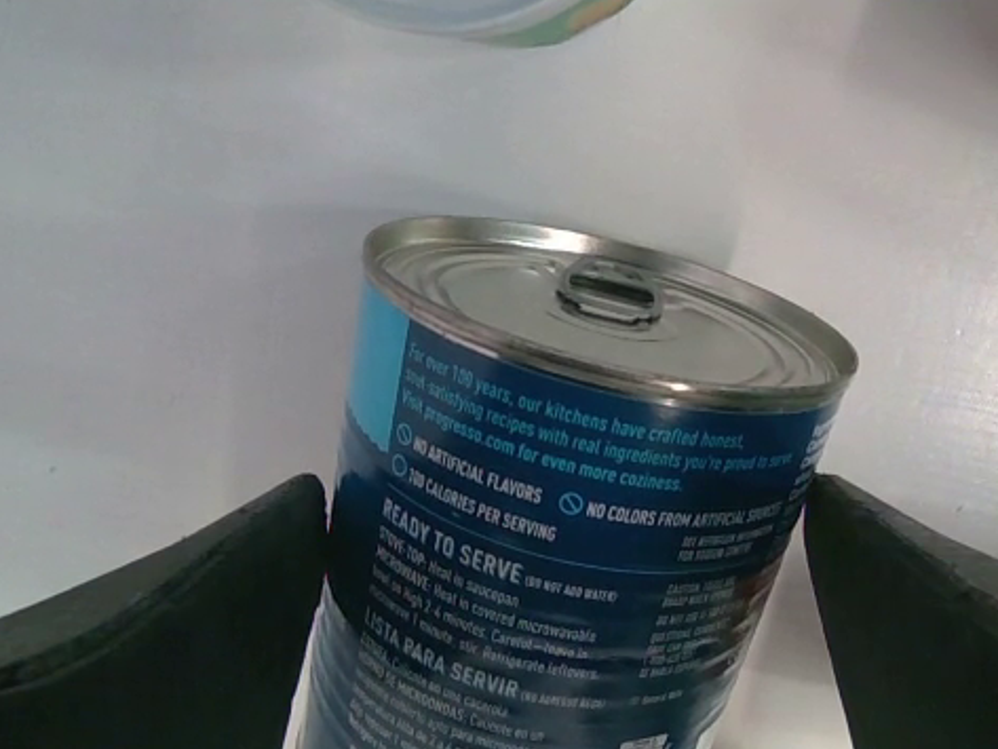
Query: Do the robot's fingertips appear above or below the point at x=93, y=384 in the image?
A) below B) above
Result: A
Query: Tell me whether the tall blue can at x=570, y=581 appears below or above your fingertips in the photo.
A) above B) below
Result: B
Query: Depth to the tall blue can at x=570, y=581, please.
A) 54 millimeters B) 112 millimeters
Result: B
